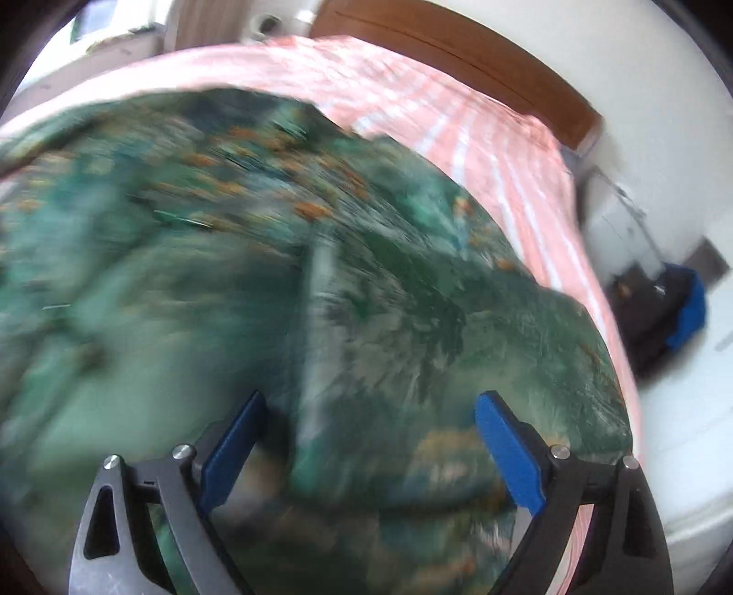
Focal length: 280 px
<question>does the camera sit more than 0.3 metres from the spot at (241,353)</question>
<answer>no</answer>
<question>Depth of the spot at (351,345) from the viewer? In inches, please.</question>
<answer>~4.6 inches</answer>
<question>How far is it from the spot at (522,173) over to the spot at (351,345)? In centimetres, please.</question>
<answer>~101.0 centimetres</answer>
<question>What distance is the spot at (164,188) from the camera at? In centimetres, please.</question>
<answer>~15.2 centimetres</answer>
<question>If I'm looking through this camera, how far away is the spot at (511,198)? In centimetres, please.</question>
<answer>~51.7 centimetres</answer>
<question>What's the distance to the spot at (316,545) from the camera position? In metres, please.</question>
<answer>~0.078 metres</answer>
